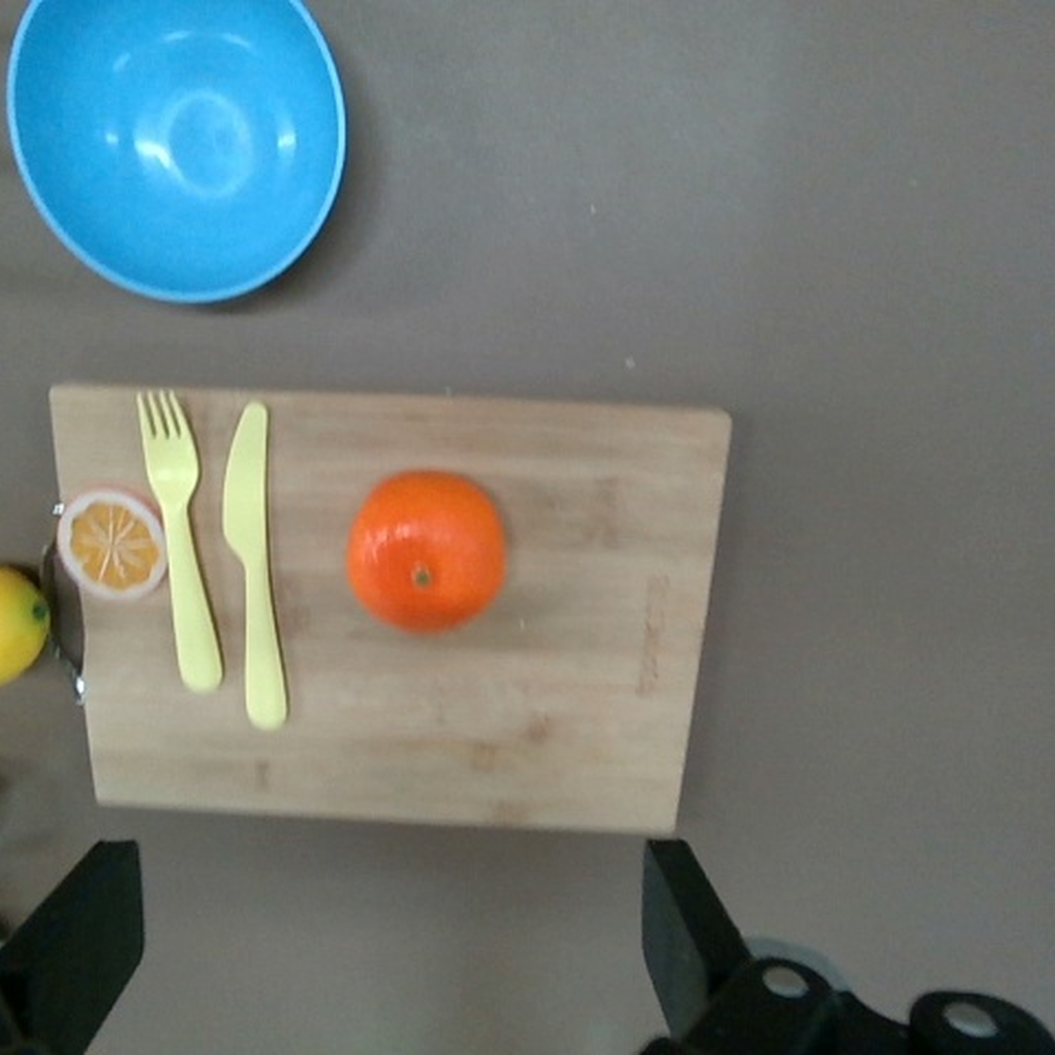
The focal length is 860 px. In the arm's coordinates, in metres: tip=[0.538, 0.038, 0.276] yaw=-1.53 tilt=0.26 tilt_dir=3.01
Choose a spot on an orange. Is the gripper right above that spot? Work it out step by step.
Orange: pixel (425, 561)
Spot straight below the gripper: (447, 501)
Offset right in the picture ~ -0.009 m
Offset up in the picture ~ -0.023 m
Picture right, in the arm's axes = (cos(yaw), sin(yaw)) = (cos(-1.53), sin(-1.53)) = (0.041, -0.999)
Picture up, in the arm's axes = (-sin(yaw), cos(yaw)) = (0.999, 0.041)
Move = offset right * picture right + offset up * picture up = -0.009 * (0.041, -0.999) + (-0.023) * (0.999, 0.041) = (-0.023, 0.008) m
New position = tip + move = (0.538, 0.038) + (-0.023, 0.008) = (0.515, 0.046) m
Distance to move = sqrt((-0.023)**2 + 0.008**2) = 0.024 m
Lined up (within 0.02 m)? 0.024 >= 0.02, so no
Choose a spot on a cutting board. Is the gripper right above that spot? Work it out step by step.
Cutting board: pixel (541, 715)
Spot straight below the gripper: (447, 501)
Offset right in the picture ~ 0.047 m
Offset up in the picture ~ -0.132 m
Picture right, in the arm's axes = (cos(yaw), sin(yaw)) = (cos(-1.53), sin(-1.53)) = (0.041, -0.999)
Picture up, in the arm's axes = (-sin(yaw), cos(yaw)) = (0.999, 0.041)
Move = offset right * picture right + offset up * picture up = 0.047 * (0.041, -0.999) + (-0.132) * (0.999, 0.041) = (-0.130, -0.052) m
New position = tip + move = (0.538, 0.038) + (-0.130, -0.052) = (0.408, -0.014) m
Distance to move = sqrt((-0.130)**2 + (-0.052)**2) = 0.140 m
Lined up (within 0.02 m)? 0.140 >= 0.02, so no
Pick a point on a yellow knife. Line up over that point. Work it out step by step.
Yellow knife: pixel (245, 493)
Spot straight below the gripper: (447, 501)
Offset right in the picture ~ -0.101 m
Offset up in the picture ~ -0.007 m
Picture right, in the arm's axes = (cos(yaw), sin(yaw)) = (cos(-1.53), sin(-1.53)) = (0.041, -0.999)
Picture up, in the arm's axes = (-sin(yaw), cos(yaw)) = (0.999, 0.041)
Move = offset right * picture right + offset up * picture up = -0.101 * (0.041, -0.999) + (-0.007) * (0.999, 0.041) = (-0.011, 0.101) m
New position = tip + move = (0.538, 0.038) + (-0.011, 0.101) = (0.527, 0.139) m
Distance to move = sqrt((-0.011)**2 + 0.101**2) = 0.102 m
Lined up already (within 0.02 m)? 0.102 >= 0.02, so no
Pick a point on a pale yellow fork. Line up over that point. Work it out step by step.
Pale yellow fork: pixel (170, 451)
Spot straight below the gripper: (447, 501)
Offset right in the picture ~ -0.136 m
Offset up in the picture ~ 0.015 m
Picture right, in the arm's axes = (cos(yaw), sin(yaw)) = (cos(-1.53), sin(-1.53)) = (0.041, -0.999)
Picture up, in the arm's axes = (-sin(yaw), cos(yaw)) = (0.999, 0.041)
Move = offset right * picture right + offset up * picture up = -0.136 * (0.041, -0.999) + 0.015 * (0.999, 0.041) = (0.009, 0.136) m
New position = tip + move = (0.538, 0.038) + (0.009, 0.136) = (0.547, 0.174) m
Distance to move = sqrt(0.009**2 + 0.136**2) = 0.136 m
Lined up already (within 0.02 m)? 0.136 >= 0.02, so no
